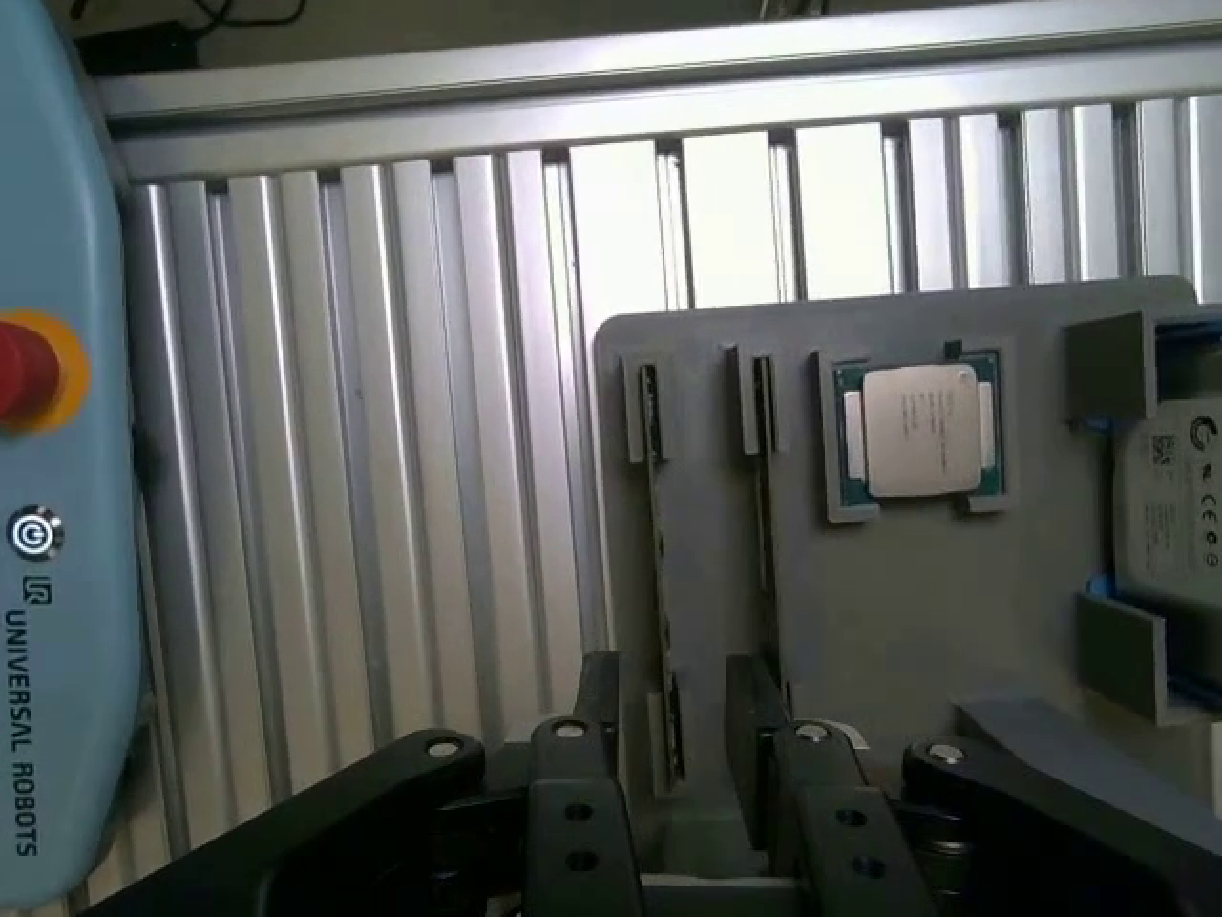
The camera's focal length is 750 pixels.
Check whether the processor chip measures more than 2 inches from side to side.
nope

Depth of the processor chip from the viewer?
9.6 inches

